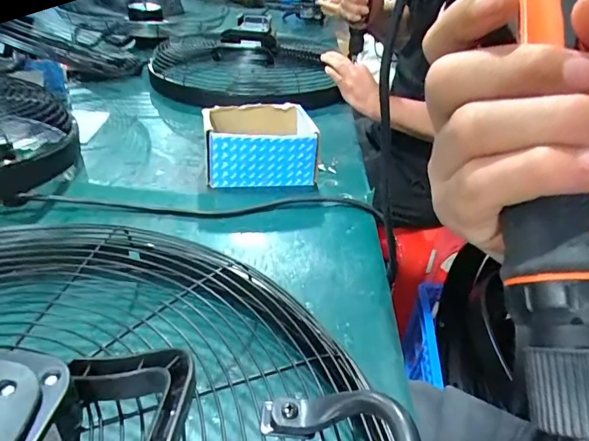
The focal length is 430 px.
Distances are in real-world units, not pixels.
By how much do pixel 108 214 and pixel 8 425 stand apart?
32.8 centimetres

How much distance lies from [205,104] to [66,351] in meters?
0.579

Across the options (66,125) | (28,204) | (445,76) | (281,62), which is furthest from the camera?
(281,62)

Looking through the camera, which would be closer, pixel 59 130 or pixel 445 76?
pixel 445 76

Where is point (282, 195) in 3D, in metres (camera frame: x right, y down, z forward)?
(-0.014, -0.029, 0.502)

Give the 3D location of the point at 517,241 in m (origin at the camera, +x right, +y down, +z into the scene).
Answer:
(0.080, 0.008, 0.155)

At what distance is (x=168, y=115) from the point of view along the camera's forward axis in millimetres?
738

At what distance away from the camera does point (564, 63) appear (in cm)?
14.1

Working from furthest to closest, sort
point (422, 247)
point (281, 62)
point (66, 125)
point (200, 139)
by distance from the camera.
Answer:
point (422, 247) → point (281, 62) → point (200, 139) → point (66, 125)

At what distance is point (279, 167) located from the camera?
519 millimetres

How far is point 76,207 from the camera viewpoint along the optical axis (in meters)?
0.458

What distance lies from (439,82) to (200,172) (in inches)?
17.29

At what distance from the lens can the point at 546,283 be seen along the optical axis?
0.462 ft

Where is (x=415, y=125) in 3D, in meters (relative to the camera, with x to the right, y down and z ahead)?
(0.234, -0.184, 0.828)

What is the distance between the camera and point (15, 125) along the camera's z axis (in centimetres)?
52.7

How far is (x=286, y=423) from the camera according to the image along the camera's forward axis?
0.647 ft

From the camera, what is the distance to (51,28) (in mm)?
1077

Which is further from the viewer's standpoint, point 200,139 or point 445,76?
point 200,139

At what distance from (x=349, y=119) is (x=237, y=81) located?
218 mm

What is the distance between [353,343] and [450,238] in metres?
0.729

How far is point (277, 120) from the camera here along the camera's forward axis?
623 millimetres

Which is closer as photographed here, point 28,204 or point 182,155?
point 28,204

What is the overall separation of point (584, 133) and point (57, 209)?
0.472 meters
